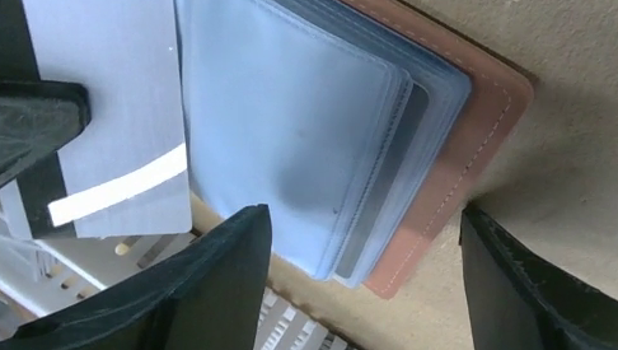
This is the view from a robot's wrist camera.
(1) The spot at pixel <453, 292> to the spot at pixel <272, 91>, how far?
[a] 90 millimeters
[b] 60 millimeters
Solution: [a]
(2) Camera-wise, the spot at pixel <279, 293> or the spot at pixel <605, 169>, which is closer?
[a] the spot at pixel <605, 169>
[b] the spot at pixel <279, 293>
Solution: [a]
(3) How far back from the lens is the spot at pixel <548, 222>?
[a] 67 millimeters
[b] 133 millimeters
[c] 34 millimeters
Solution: [b]
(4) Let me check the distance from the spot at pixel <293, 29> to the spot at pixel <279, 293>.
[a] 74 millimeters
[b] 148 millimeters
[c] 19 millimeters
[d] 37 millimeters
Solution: [b]
